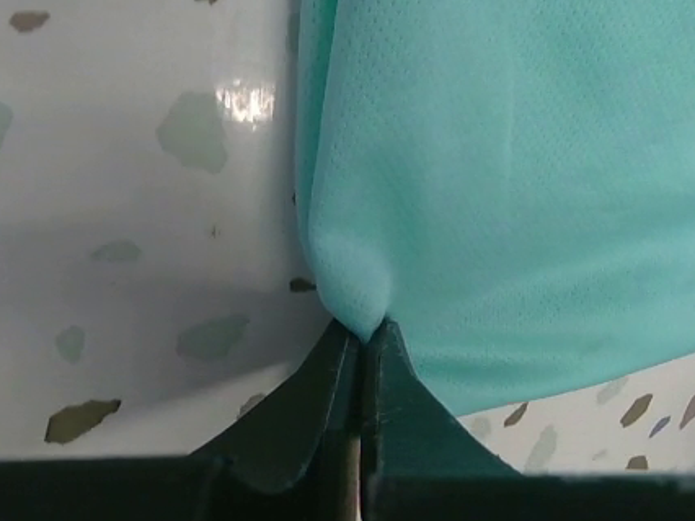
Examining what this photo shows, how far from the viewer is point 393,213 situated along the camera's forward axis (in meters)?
0.135

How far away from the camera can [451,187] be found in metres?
0.136

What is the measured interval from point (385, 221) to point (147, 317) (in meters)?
0.052

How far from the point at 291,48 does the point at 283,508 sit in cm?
8.8

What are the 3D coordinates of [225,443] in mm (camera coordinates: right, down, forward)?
(-15, 22, 81)

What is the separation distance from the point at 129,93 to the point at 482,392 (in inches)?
4.59

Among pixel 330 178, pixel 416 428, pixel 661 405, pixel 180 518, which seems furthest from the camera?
pixel 661 405

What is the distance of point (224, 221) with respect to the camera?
126 millimetres

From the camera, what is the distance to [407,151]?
127 millimetres

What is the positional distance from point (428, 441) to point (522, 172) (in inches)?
3.18

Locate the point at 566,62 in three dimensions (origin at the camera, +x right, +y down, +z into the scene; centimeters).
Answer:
(4.8, -4.3, 13.4)

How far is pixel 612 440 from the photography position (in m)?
0.237

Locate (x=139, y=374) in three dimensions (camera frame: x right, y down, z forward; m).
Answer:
(-0.043, 0.023, 0.137)

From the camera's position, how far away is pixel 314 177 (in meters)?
0.124

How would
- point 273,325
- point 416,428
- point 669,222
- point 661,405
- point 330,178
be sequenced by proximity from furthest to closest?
1. point 661,405
2. point 669,222
3. point 273,325
4. point 330,178
5. point 416,428

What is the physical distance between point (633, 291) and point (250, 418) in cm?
12.9

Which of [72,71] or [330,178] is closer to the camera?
[72,71]

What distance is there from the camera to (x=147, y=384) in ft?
0.456

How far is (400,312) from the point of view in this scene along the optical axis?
5.92 inches

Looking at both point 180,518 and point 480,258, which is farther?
point 480,258

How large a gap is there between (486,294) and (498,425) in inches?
2.46

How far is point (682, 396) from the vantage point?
243 millimetres

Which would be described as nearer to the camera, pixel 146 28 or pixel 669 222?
pixel 146 28
